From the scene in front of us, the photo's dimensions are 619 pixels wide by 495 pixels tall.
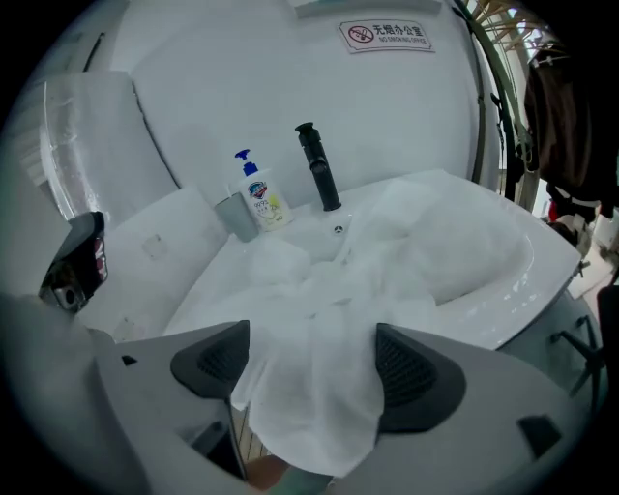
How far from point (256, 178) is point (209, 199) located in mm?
289

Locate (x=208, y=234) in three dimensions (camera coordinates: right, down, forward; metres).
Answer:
(-0.348, -0.052, 0.433)

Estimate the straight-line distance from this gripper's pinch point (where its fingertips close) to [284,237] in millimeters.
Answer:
248

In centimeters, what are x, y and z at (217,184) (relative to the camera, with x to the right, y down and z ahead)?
(-31.3, -21.9, 41.2)

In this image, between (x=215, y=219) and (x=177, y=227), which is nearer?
(x=177, y=227)

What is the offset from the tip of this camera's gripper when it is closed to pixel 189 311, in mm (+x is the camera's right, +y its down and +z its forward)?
(-233, 69, 117)

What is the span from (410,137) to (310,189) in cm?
31.9

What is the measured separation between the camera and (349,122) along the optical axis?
293 mm

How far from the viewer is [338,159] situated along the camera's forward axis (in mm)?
351

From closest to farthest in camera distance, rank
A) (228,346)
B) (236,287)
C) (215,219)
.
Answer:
(228,346) < (236,287) < (215,219)

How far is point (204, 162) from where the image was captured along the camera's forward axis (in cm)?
36.8

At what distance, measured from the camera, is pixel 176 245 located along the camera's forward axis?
32.1 centimetres

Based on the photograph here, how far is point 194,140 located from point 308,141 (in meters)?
0.390

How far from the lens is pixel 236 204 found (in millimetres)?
320

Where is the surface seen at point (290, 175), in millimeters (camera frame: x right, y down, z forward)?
(-59, -214, 389)

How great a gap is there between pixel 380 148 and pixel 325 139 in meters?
0.149

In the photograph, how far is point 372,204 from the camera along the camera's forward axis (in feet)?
0.925

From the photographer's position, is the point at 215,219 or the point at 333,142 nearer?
the point at 333,142

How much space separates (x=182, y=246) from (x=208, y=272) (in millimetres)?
126

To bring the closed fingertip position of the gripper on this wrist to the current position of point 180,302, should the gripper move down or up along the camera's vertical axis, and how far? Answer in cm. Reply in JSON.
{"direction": "down", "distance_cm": 8.2}

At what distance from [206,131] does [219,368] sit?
1.828 ft

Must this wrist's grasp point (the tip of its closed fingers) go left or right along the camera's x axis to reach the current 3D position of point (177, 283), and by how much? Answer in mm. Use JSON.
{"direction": "left", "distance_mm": 342}

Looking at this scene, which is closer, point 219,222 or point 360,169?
point 360,169

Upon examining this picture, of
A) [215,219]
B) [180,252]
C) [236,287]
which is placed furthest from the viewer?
[215,219]

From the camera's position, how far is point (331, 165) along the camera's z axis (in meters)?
0.364

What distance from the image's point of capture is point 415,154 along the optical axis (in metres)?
0.310

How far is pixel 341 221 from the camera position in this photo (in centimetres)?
30.9
